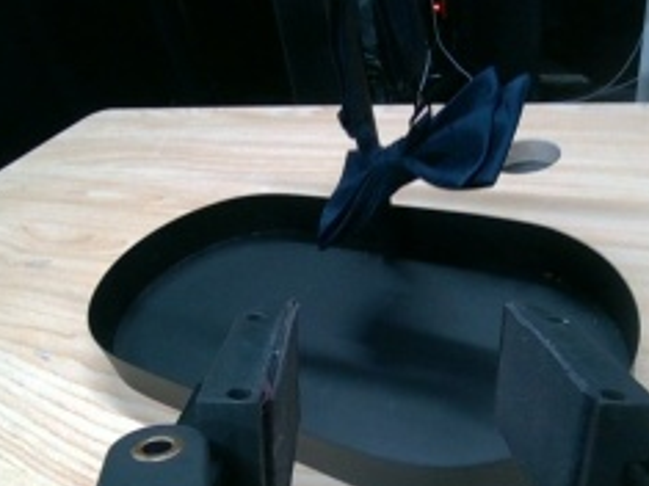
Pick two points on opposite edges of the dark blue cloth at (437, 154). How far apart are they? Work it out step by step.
True size ≈ 9.8 cm
Edges: (322, 216), (520, 110)
Size in the image = √((520 - 322)² + (216 - 110)²) = 225 px
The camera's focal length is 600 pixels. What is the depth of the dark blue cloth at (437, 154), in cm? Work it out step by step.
Distance from the camera = focal length × true size / size in the image = 600 × 9.8 / 225 = 26.1 cm
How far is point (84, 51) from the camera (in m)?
1.329
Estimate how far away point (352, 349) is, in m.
0.304
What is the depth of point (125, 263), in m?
0.374
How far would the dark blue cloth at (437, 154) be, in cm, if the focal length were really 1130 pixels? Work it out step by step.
Distance from the camera = focal length × true size / size in the image = 1130 × 9.8 / 225 = 49.2 cm
